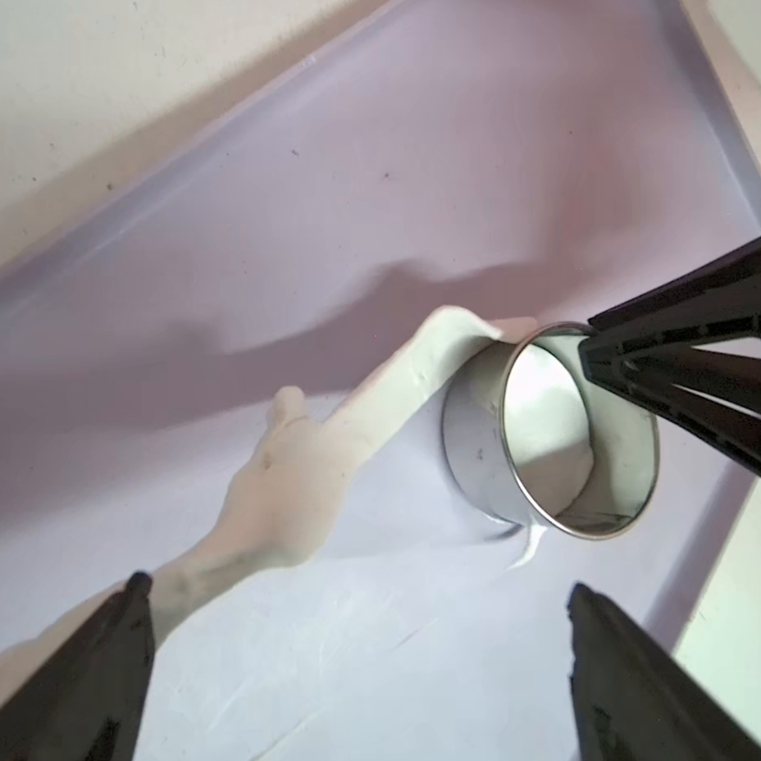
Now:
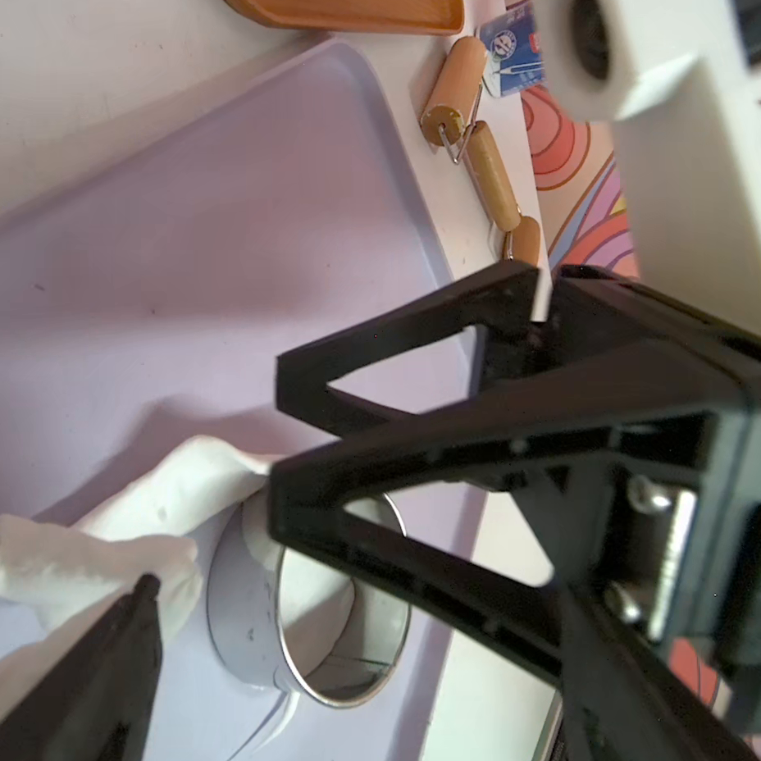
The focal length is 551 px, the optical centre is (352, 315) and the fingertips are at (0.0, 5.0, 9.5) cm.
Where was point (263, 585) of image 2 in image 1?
[490, 428]
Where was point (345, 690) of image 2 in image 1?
[589, 526]
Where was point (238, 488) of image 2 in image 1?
[469, 349]
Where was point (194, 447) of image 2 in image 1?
[441, 316]
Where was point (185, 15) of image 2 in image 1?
out of view
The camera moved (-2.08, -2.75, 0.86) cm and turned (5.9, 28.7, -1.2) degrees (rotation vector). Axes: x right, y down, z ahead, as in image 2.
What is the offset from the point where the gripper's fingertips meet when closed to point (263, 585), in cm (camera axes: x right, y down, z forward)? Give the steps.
In image 1: (490, 428)
Lens distortion: small, but non-square pixels can throw off triangulation
Depth: about 17.1 cm
Right of the camera: about -2.8 cm
Down from the camera: about 7.9 cm
Offset = (right, down, depth) - fingertips = (-2.8, 7.9, 17.1) - (0.0, 5.0, 9.5) = (-2.8, 2.9, 7.6) cm
If I closed now, would that point be between the fingertips? no
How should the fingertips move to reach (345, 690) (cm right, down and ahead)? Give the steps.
In image 1: (589, 526)
Lens distortion: small, but non-square pixels can throw off triangulation
Depth: about 19.0 cm
Right of the camera: about -0.2 cm
Down from the camera: about 12.1 cm
Offset = (right, down, depth) - fingertips = (-0.2, 12.1, 19.0) - (0.0, 5.0, 9.5) = (-0.2, 7.1, 9.5) cm
If I closed now, would that point be between the fingertips? no
